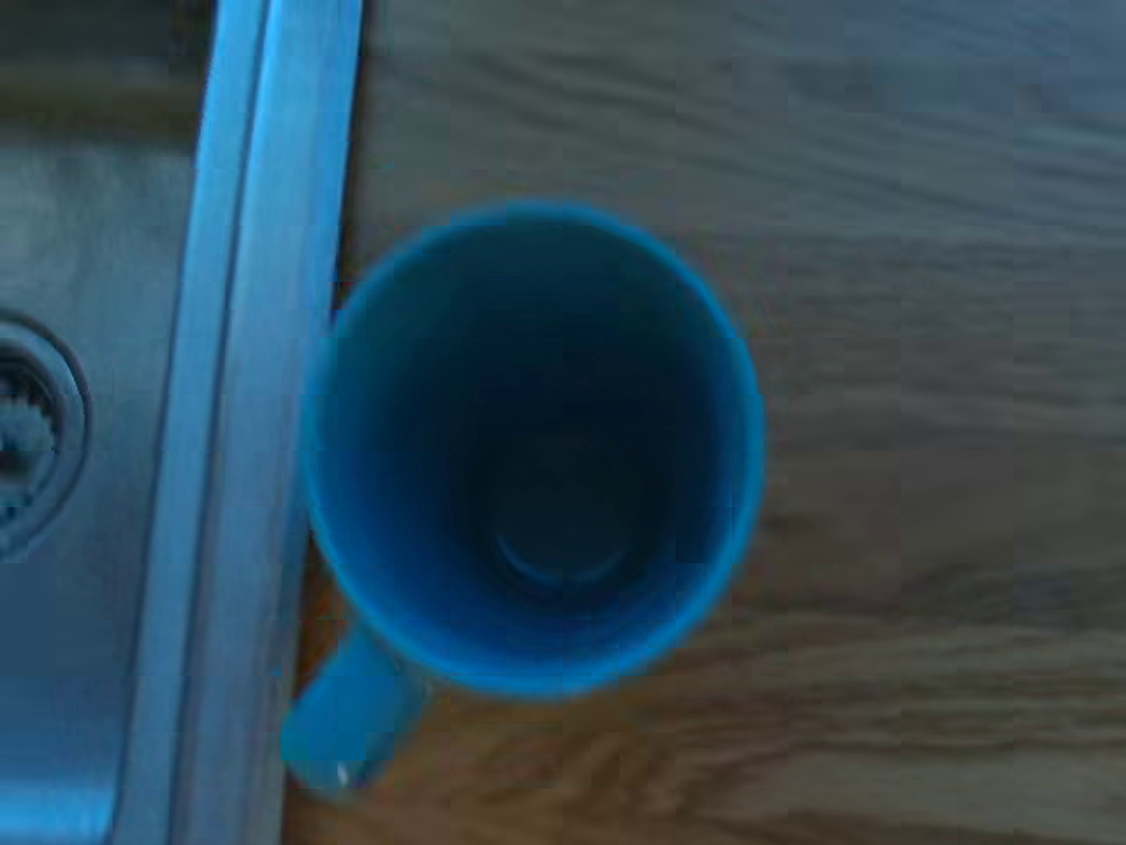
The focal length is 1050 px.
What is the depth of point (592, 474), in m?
0.292
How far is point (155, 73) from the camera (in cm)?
31.8
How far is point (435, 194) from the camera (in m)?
0.308
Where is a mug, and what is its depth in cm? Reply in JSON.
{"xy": [533, 426], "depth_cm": 28.9}
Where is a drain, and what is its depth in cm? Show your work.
Pixel: (41, 395)
Endpoints: (43, 335), (43, 527)
Size in the image = 527 - 335 = 192 px
True size ≈ 5.5 cm
Distance from the camera = focal length × true size / size in the image = 1050 × 5.5 / 192 = 30.1 cm
